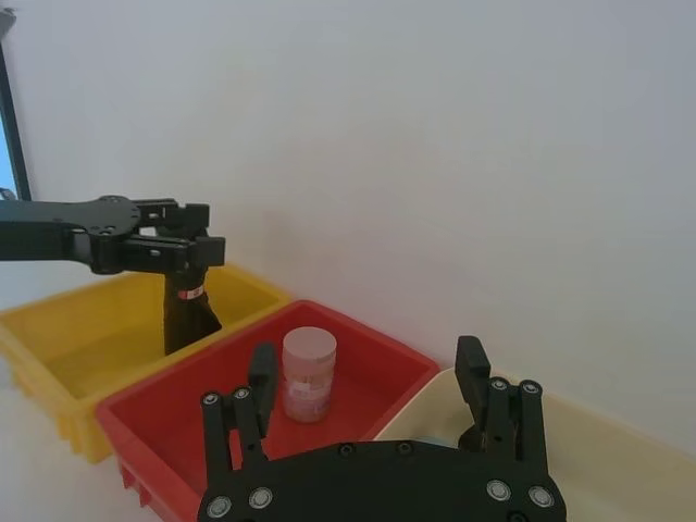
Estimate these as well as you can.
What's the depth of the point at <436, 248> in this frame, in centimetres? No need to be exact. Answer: 40 cm
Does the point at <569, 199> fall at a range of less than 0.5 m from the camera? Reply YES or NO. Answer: YES
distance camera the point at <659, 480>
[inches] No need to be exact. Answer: 13 in
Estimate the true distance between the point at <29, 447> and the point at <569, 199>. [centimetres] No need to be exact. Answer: 47 cm
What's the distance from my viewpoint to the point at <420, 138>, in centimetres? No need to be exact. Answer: 37 cm
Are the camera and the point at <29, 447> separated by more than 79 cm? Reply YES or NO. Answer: NO
